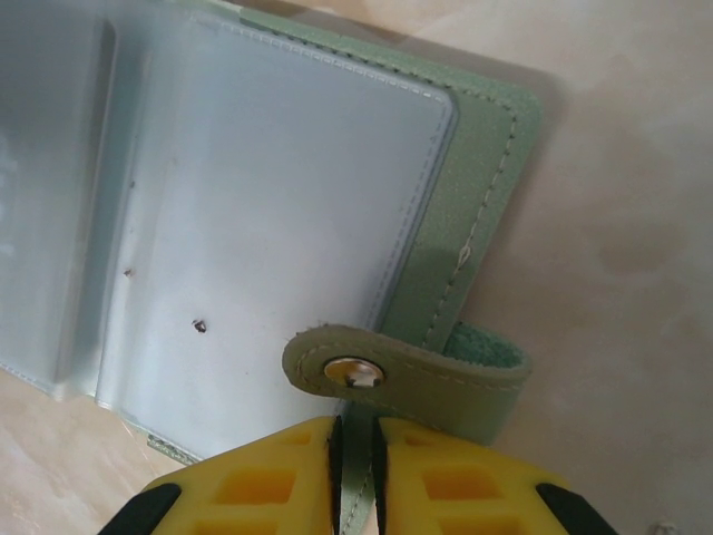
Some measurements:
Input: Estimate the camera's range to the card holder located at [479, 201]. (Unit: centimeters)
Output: Around 7.5cm.
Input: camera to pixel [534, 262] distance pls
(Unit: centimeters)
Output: 7.8cm.
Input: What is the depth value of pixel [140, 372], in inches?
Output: Close to 4.1in.
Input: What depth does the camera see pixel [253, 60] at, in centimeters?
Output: 8.1cm or so.
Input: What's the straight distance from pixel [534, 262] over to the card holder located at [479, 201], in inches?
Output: Around 0.6in, point to point.
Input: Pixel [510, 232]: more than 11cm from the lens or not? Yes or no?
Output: No
